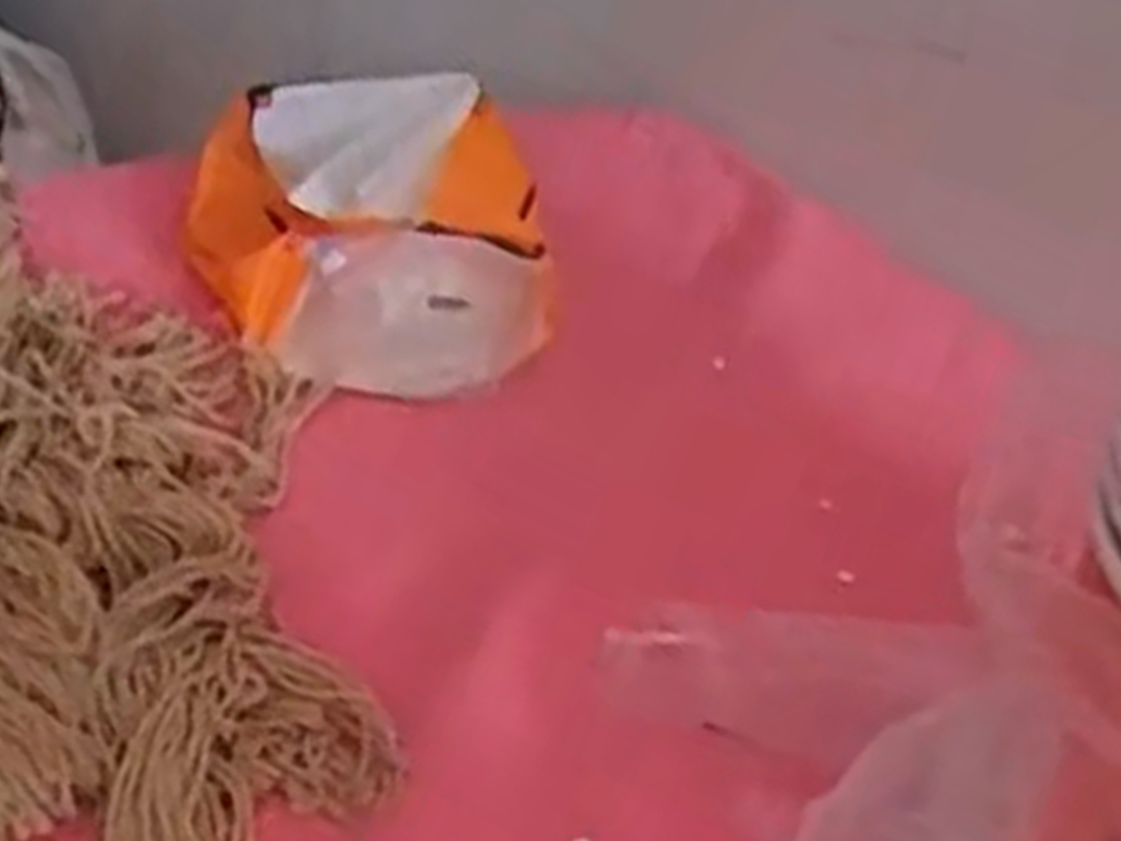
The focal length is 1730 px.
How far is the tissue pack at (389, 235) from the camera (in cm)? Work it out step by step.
Opposite edges: (183, 240), (545, 240)
Real size ≈ 13.6 cm
Size in the image = 545 - 183 = 362 px
Depth = focal length * real size / size in the image = 1730 * 13.6 / 362 = 65.0 cm
